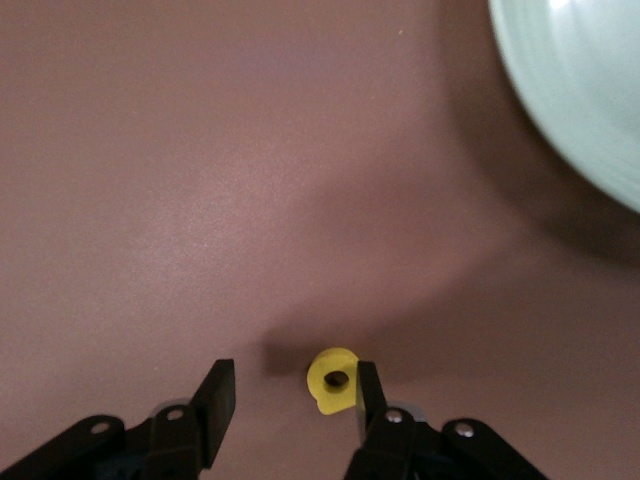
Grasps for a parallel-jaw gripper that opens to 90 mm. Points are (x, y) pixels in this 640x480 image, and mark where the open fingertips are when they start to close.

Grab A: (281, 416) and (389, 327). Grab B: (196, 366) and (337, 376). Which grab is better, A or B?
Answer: A

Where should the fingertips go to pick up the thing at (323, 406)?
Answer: [[286, 370], [378, 385]]

